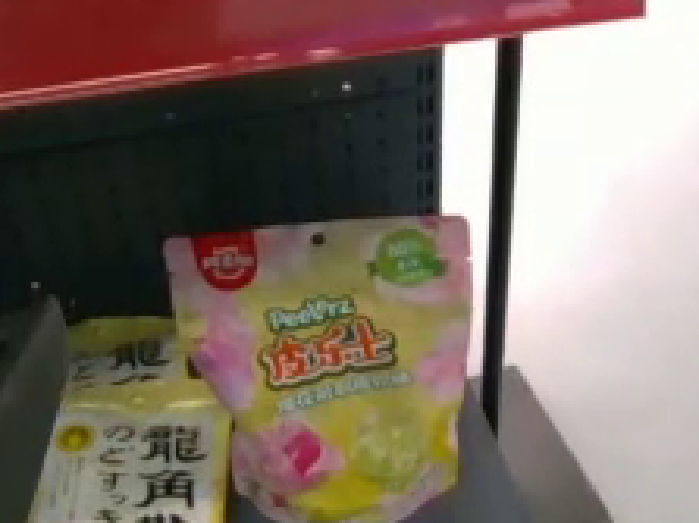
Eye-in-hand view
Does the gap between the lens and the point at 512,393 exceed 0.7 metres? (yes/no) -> Yes
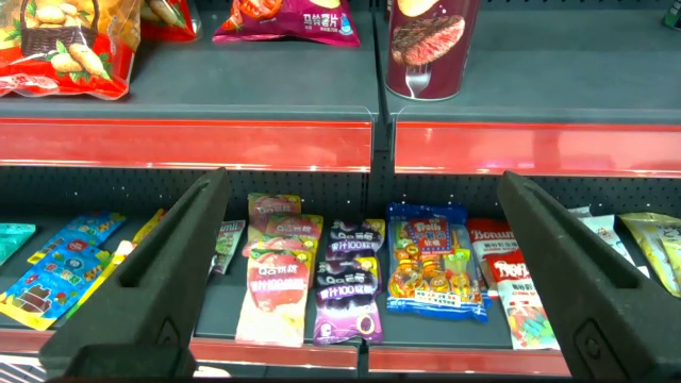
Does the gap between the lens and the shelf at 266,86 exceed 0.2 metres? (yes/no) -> Yes
